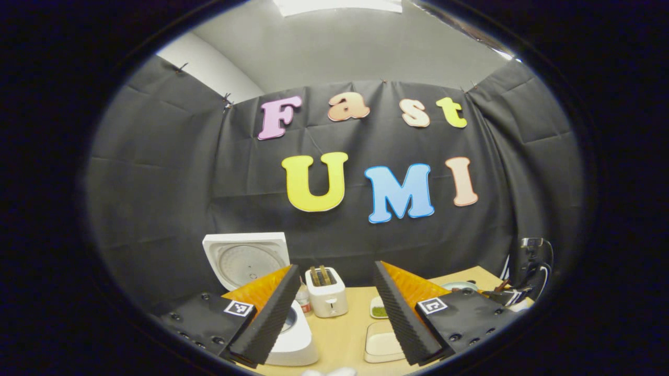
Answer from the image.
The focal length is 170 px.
What is the distance between the camera and pixel (227, 90) (millimeters)? No need to be exact.
=> 1355
Tell me the distance from the viewpoint to pixel (298, 155). Report lengths in millimeters. No need to be exact.
=> 919
Checking: how far is pixel (257, 257) from my camera right now (millimeters)? No need to be exact.
=> 432
What's the distance to pixel (248, 164) from the camera position (millimeters)? No need to be exact.
=> 921
Tell me how far into the scene pixel (334, 200) sits, measured from the camera. Report lengths in millimeters. No need to be exact.
=> 868
